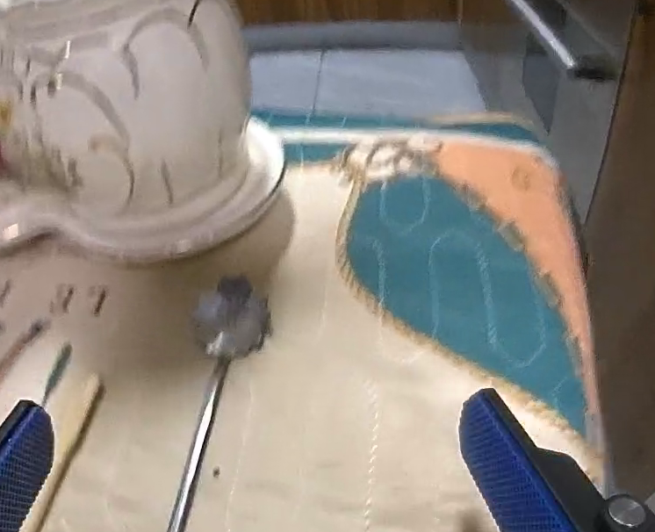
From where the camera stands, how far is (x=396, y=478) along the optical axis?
0.141 metres

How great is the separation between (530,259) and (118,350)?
156mm

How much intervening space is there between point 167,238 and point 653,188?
1.589ft

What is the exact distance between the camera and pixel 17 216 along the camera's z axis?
19.5 cm

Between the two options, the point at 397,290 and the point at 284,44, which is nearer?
the point at 397,290

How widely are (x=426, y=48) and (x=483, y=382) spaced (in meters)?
1.594

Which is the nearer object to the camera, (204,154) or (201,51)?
(201,51)

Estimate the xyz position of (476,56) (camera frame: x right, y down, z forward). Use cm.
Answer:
(41.6, -56.1, 135.8)

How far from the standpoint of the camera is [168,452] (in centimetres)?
15.0

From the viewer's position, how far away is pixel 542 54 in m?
0.802

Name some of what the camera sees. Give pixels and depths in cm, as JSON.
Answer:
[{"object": "holder", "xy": [48, 97], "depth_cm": 14.2}]

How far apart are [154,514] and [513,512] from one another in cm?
9.7

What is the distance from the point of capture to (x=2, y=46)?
0.141 meters

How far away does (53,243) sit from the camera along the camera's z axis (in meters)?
0.222

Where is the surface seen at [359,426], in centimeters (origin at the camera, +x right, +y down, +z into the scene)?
(1.0, 4.7, 15.4)

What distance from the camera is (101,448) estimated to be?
0.151 m

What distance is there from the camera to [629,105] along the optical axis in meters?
0.507

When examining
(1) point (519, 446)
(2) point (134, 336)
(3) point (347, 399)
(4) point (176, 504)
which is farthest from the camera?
(2) point (134, 336)
